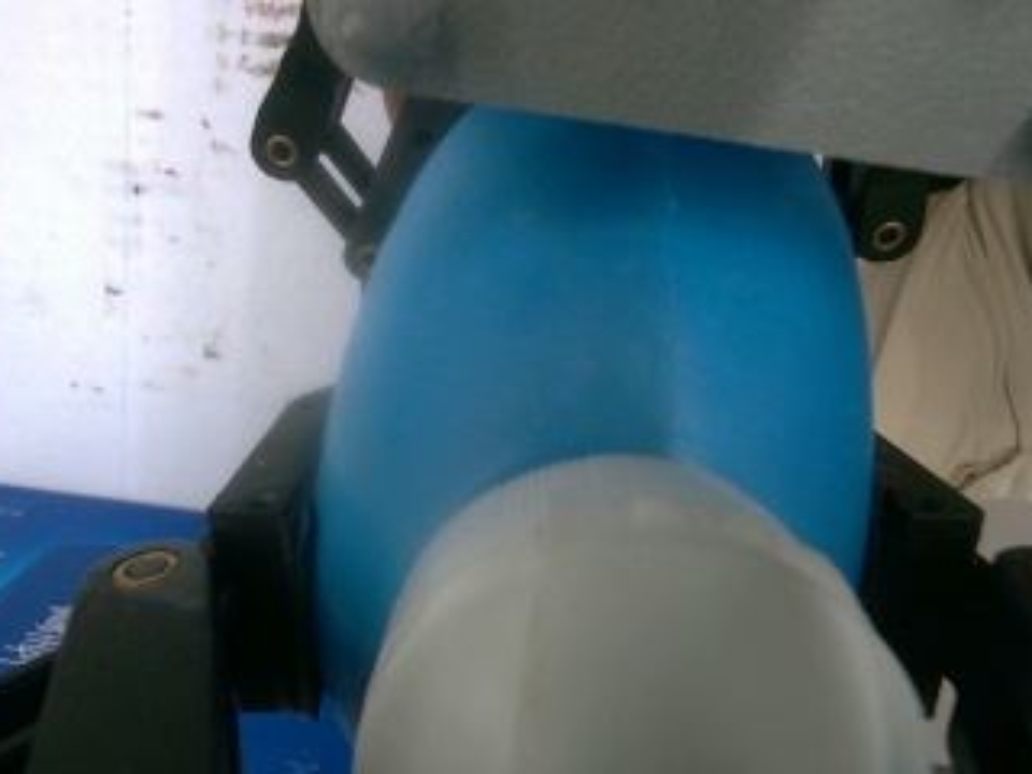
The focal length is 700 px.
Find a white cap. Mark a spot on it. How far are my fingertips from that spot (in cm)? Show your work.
Where the fingertips would meet: pixel (547, 434), depth ≈ 11.4 cm
White cap: pixel (627, 630), depth ≈ 5.0 cm
Forward = object depth - fingertip depth = 5.0 - 11.4 = -6.4 cm
Right of the fingertips ≈ 0.0 cm
Down from the fingertips ≈ 1.0 cm
Total distance = √(forward² + right² + down²) = √((-6.4)² + 0.0² + 1.0²) = 6.5 cm
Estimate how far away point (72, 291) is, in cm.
30.7
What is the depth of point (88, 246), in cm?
30.2
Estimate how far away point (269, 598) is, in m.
0.075
